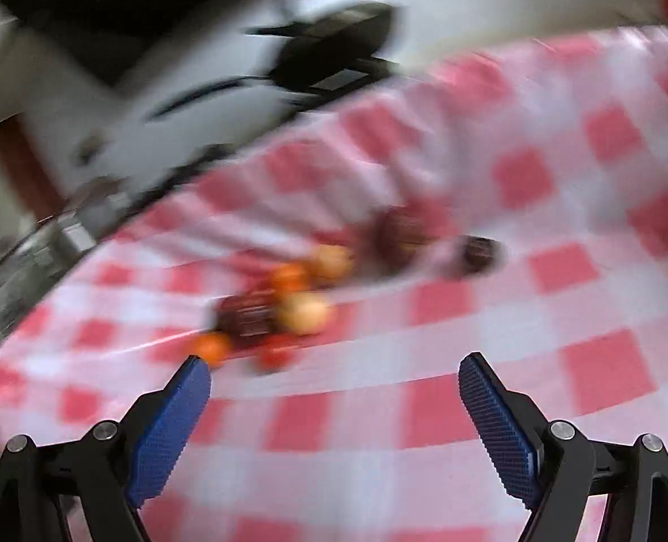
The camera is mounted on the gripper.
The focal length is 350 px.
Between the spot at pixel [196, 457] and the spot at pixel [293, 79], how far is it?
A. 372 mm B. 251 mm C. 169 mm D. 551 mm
D.
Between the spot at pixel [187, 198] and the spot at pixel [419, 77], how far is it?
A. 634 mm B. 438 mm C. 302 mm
C.
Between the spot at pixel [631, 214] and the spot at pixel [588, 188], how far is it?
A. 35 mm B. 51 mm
B.
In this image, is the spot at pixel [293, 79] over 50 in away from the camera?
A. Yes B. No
B.
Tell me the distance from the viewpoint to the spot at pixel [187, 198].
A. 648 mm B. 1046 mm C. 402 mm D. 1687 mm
C.
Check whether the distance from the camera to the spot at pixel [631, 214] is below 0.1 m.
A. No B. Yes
A.
